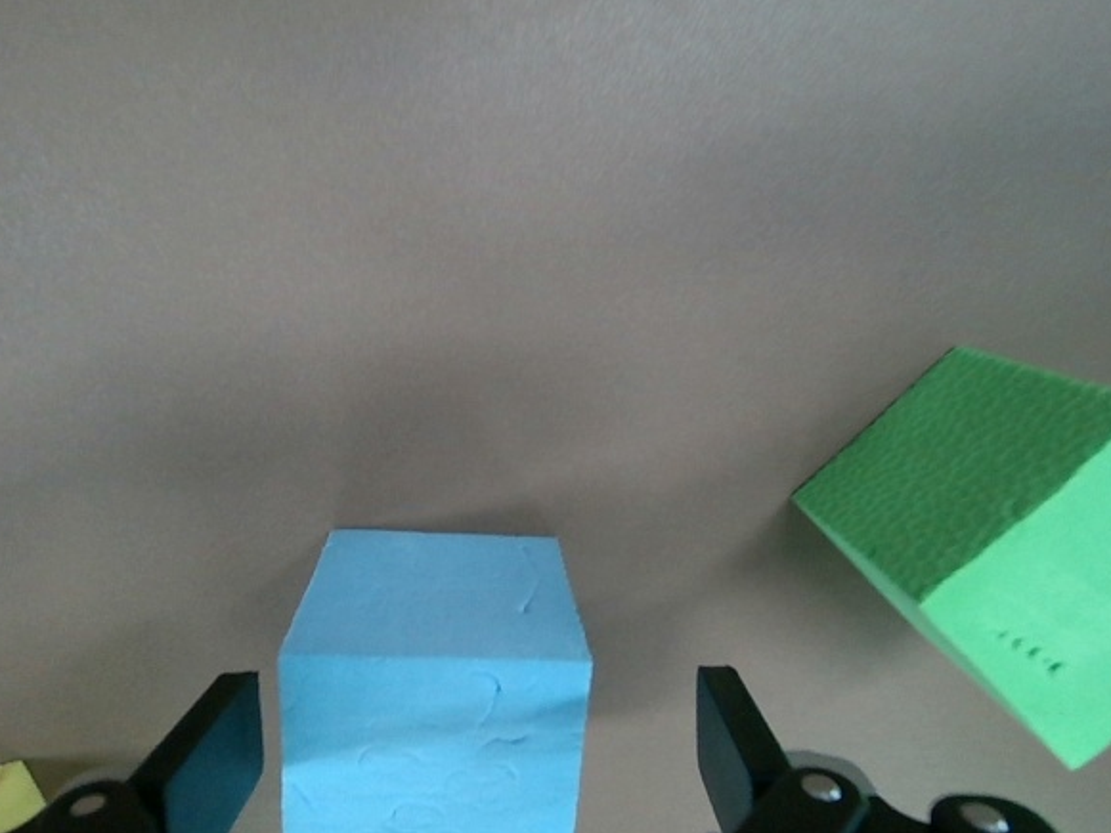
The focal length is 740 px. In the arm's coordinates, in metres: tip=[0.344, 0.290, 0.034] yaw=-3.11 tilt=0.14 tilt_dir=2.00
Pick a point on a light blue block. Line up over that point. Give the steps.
Light blue block: at (433, 696)
Where the gripper would land: (480, 681)
Gap right in the picture ≈ -0.009 m
Gap up in the picture ≈ 0.010 m, ignoring height (the point only appears below the landing spot because of the viewpoint)
Picture right, in the arm's axes = (cos(yaw), sin(yaw)) = (cos(-3.11), sin(-3.11)) = (-1.000, -0.032)
Picture up, in the arm's axes = (-sin(yaw), cos(yaw)) = (0.032, -1.000)
Move = gap right × picture right + gap up × picture up = -0.009 × (-1.000, -0.032) + 0.010 × (0.032, -1.000) = (0.009, -0.010) m
New position = tip + move = (0.344, 0.290) + (0.009, -0.010) = (0.353, 0.280) m
Distance to move = √(0.009² + (-0.010)²) = 0.013 m
Lined up already (within 0.02 m)? 0.013 < 0.02, so yes
